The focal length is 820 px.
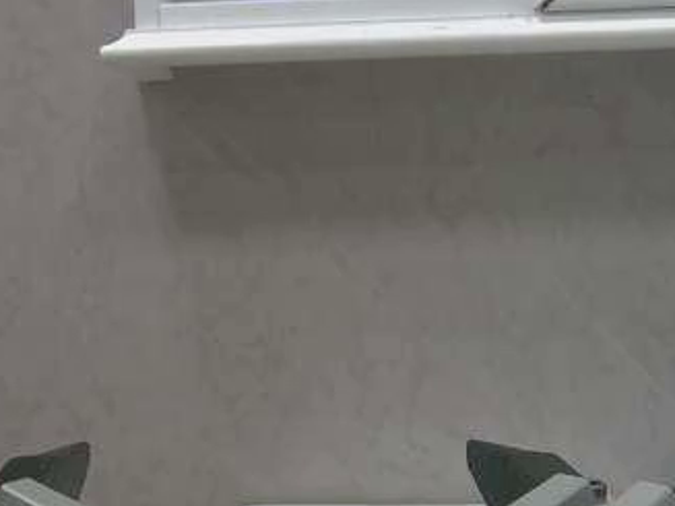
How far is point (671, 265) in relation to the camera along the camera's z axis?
0.68 metres

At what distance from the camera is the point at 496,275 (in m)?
0.67

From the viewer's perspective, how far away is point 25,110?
637 millimetres

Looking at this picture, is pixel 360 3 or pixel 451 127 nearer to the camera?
pixel 360 3

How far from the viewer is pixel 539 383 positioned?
68.1 cm

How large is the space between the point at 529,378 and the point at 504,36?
285mm

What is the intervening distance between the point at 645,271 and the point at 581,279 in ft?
0.16

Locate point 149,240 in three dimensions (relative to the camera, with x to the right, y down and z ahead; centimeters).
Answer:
(-15.4, -1.0, 65.4)

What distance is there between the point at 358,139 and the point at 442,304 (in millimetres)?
149

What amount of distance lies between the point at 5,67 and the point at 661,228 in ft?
1.77

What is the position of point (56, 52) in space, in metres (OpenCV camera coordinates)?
(-0.226, -0.161, 0.633)

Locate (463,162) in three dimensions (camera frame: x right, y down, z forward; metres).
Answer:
(0.097, -0.071, 0.657)

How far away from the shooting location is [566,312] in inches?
26.59

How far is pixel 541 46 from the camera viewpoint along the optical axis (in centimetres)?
55.0

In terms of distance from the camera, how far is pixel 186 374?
2.191ft

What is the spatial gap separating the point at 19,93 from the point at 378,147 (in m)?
0.29

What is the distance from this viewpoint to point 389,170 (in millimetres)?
655

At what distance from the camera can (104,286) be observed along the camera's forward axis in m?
0.66

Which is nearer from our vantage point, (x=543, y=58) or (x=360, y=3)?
(x=360, y=3)

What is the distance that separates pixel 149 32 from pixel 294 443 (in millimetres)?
350
